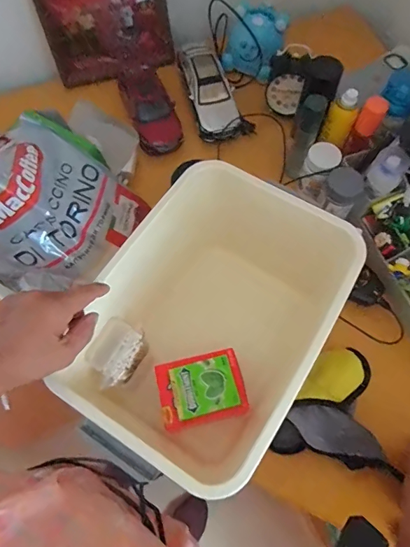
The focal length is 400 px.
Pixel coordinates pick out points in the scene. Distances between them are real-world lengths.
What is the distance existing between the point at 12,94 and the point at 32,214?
50.8 centimetres

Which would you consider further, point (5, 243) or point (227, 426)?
point (227, 426)

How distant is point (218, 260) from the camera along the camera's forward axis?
574mm

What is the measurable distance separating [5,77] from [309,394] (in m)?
0.79

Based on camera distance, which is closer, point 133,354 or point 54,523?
point 54,523

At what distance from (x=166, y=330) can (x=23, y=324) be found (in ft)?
0.95

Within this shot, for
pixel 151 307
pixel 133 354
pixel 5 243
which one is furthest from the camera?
pixel 151 307

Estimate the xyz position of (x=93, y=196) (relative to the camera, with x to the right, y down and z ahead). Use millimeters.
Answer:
(-138, -96, 492)

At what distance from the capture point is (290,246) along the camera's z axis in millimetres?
540

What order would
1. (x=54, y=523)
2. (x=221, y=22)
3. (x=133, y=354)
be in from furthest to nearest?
(x=221, y=22) > (x=133, y=354) > (x=54, y=523)

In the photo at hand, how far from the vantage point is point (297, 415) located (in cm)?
49.0

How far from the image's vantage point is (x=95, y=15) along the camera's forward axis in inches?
27.76

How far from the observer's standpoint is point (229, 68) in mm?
767

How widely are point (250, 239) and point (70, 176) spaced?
24.8 centimetres

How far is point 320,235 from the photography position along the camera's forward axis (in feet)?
1.70

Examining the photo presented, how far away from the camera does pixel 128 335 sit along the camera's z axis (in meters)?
0.49

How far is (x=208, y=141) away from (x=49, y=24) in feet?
1.13

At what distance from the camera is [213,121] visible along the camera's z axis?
0.68 metres

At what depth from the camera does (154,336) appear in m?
0.60

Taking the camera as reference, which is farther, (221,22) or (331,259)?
(221,22)

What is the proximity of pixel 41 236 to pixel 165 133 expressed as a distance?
0.34m

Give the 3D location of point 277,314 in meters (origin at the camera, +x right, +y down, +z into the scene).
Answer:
(0.102, 0.058, 0.559)

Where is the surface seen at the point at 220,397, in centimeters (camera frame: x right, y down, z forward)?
(1.8, 15.1, 48.4)
